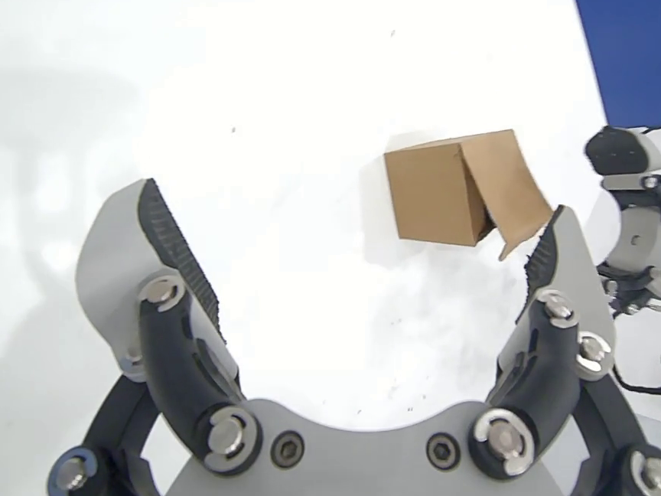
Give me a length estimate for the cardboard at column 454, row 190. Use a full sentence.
The estimate for the length of the cardboard at column 454, row 190 is 121 mm.
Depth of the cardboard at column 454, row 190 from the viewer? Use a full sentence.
In camera coordinates, the cardboard at column 454, row 190 has a depth of 280 mm.
